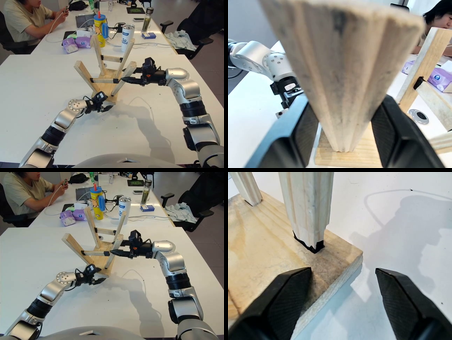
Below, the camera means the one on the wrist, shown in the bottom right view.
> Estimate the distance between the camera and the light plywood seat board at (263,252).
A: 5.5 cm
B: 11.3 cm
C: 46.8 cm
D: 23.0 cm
B
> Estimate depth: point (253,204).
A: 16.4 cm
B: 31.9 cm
A
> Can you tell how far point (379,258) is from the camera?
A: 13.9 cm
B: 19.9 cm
A
